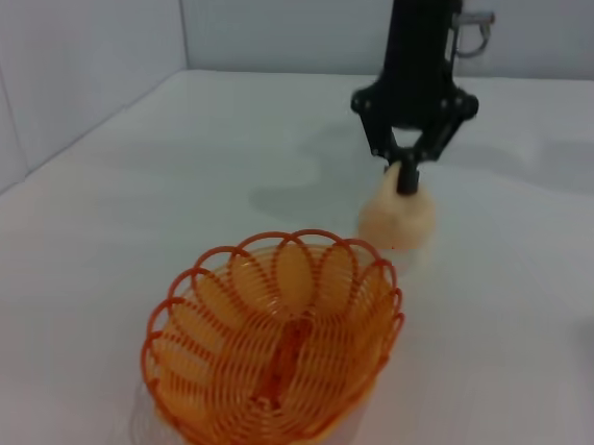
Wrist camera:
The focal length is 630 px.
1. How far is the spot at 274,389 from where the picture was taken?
Approximately 338 mm
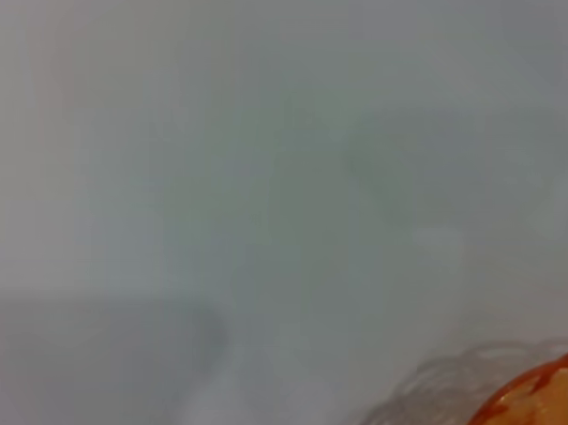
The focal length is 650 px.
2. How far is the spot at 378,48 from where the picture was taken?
Approximately 306 mm
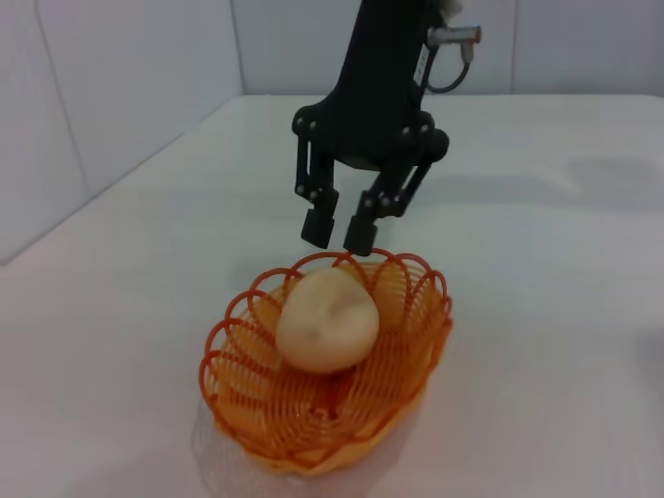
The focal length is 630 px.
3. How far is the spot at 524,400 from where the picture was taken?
Approximately 360 mm
